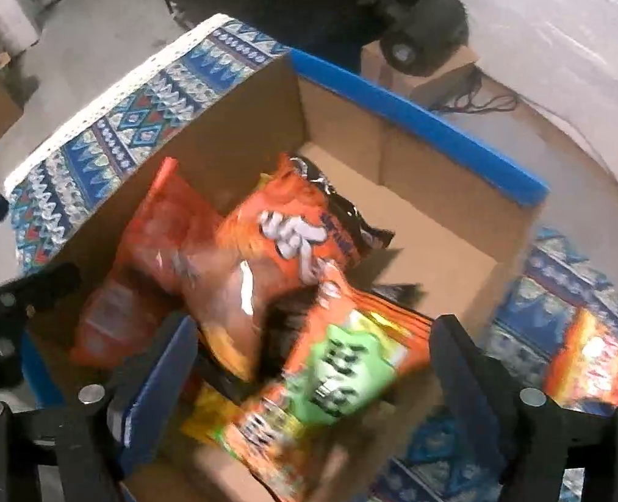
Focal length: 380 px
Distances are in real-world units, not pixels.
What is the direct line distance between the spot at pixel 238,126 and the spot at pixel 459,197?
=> About 18.1 cm, straight-line.
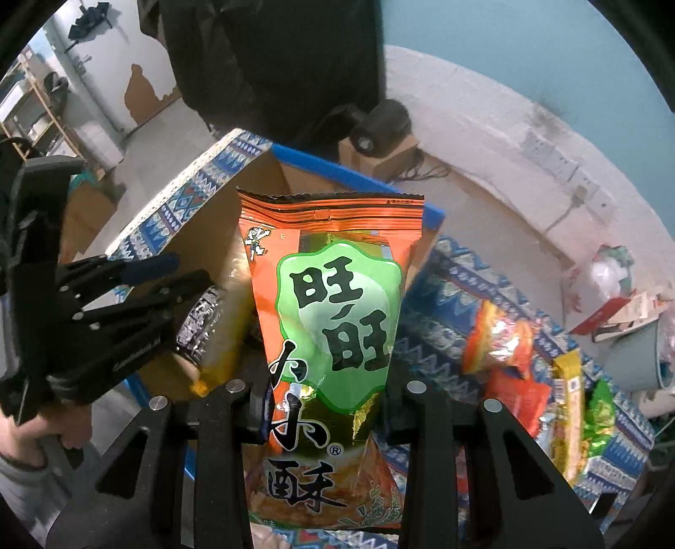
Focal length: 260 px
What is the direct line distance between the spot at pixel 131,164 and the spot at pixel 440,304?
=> About 196.8 cm, straight-line.
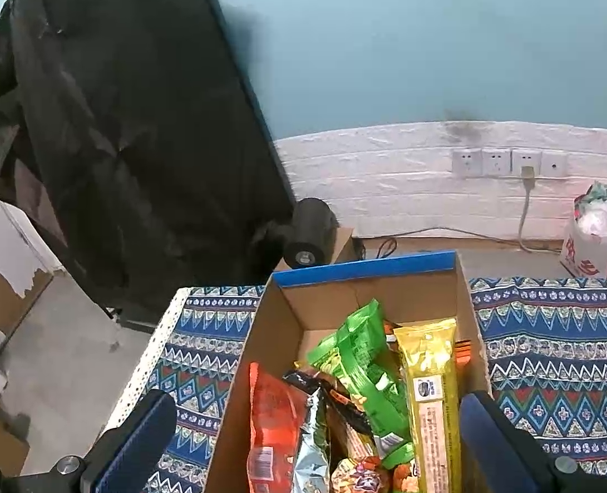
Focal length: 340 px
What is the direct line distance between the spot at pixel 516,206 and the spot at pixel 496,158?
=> About 17.0 cm, straight-line.
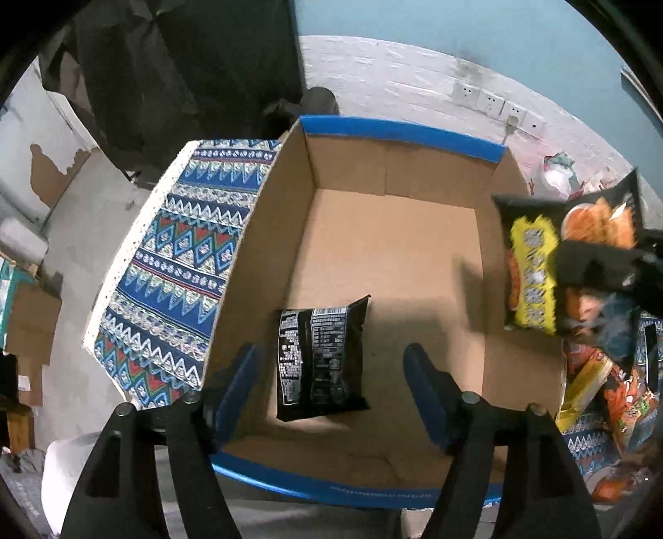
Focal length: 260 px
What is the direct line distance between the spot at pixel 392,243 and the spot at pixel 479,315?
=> About 13.1 cm, straight-line.
